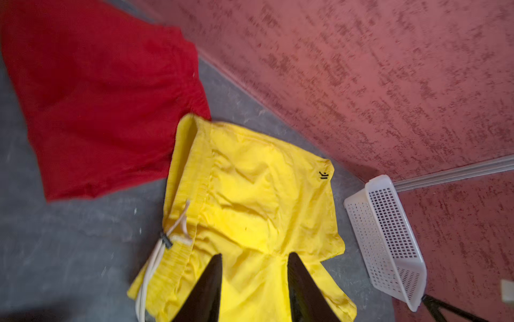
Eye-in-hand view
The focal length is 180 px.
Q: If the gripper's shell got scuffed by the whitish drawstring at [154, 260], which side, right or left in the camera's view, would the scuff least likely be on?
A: right
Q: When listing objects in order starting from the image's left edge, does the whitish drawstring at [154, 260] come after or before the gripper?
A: before
